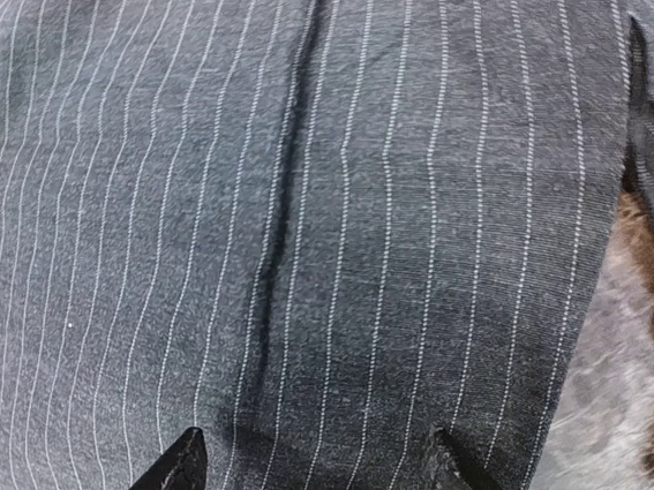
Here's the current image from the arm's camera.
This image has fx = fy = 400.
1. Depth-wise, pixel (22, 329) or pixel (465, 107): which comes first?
Pixel (465, 107) is nearer the lens.
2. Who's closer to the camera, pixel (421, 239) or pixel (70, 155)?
It looks like pixel (421, 239) is nearer.
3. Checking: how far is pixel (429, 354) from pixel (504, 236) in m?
Best guess: 0.035 metres.
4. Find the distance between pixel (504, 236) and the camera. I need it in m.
Around 0.095 metres.
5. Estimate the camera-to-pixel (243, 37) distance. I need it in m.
I'd say 0.111 metres.
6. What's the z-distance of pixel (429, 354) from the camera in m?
Approximately 0.095 metres.
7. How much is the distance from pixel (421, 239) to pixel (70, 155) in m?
Roughly 0.123 metres in a straight line.
